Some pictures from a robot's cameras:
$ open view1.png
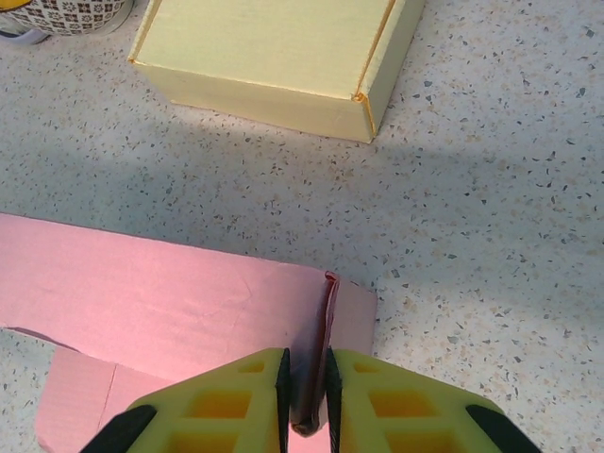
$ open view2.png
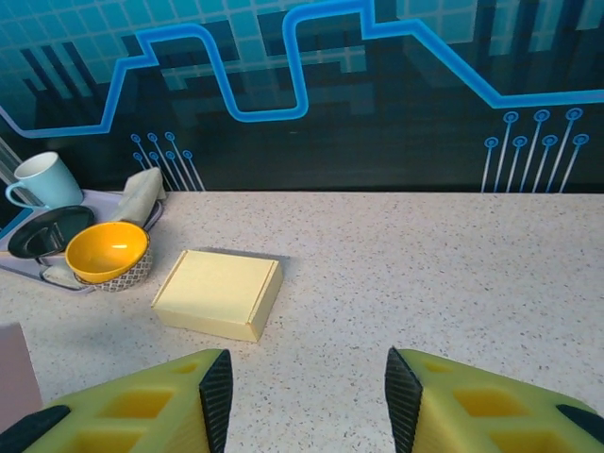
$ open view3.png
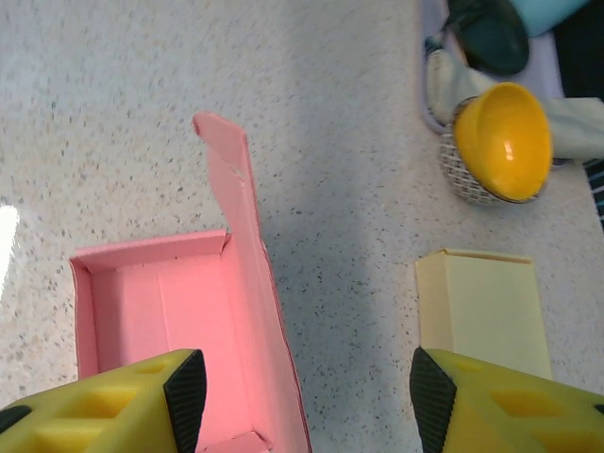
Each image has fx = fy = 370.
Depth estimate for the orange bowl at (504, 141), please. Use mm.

379

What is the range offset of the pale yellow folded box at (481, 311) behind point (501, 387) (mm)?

250

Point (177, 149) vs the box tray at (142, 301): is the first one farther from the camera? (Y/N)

Y.

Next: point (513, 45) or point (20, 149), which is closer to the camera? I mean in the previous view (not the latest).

point (513, 45)

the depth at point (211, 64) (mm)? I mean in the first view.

199

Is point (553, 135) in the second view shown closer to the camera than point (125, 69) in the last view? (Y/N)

N.

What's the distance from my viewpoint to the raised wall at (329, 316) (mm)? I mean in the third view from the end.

95

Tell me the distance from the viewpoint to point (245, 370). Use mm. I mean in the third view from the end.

77

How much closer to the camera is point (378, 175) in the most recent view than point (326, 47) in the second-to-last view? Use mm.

101

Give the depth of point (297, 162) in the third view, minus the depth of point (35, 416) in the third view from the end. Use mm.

117

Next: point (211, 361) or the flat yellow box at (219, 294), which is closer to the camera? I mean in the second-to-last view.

point (211, 361)

